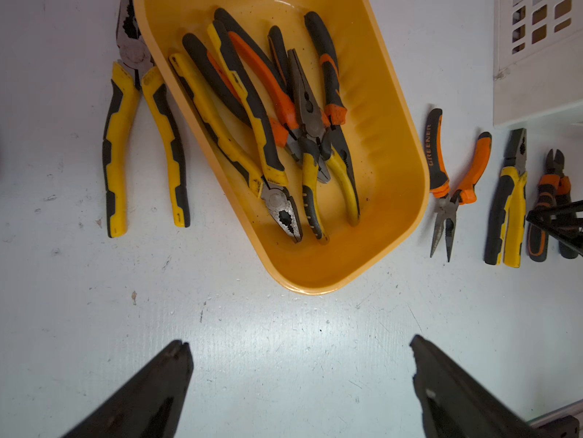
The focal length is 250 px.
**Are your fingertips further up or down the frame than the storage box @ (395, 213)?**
down

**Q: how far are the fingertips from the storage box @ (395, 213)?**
around 18.4 cm

